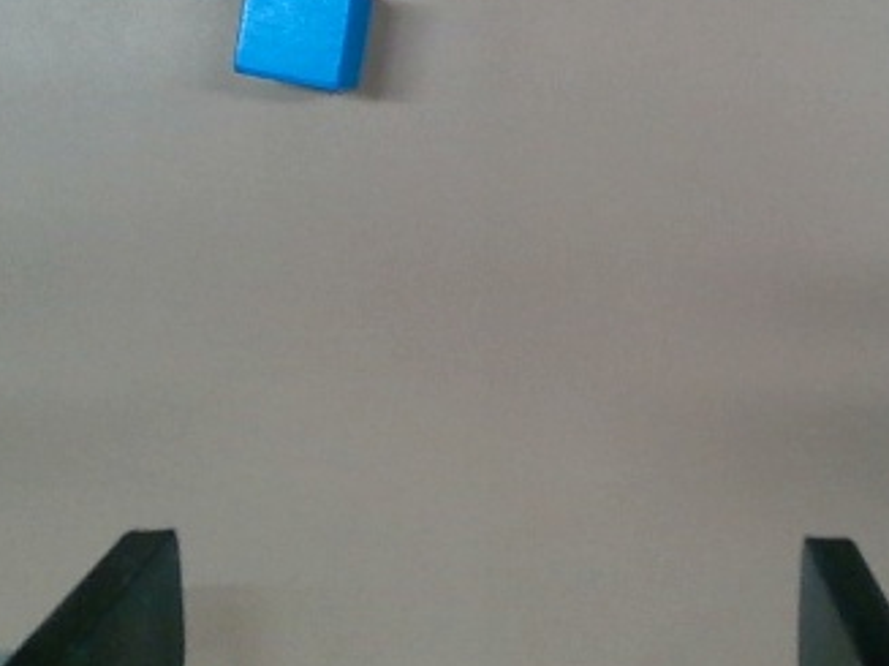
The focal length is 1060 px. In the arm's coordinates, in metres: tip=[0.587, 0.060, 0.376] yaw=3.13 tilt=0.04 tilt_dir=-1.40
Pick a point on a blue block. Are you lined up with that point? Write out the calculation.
Blue block: pixel (303, 25)
Going straight down, the gripper lands at: (549, 240)
Offset right in the picture ≈ -0.110 m
Offset up in the picture ≈ 0.107 m
Picture right, in the arm's axes = (cos(yaw), sin(yaw)) = (cos(3.13), sin(3.13)) = (-1.000, 0.012)
Picture up, in the arm's axes = (-sin(yaw), cos(yaw)) = (-0.012, -1.000)
Move = offset right * picture right + offset up * picture up = -0.110 * (-1.000, 0.012) + 0.107 * (-0.012, -1.000) = (0.109, -0.108) m
Goal = tip + move = (0.587, 0.060) + (0.109, -0.108) = (0.696, -0.048) m
Length of the move = sqrt(0.109^2 + (-0.108)^2) = 0.153 m
Lined up (within 0.02 m)? 0.153 >= 0.02, so no
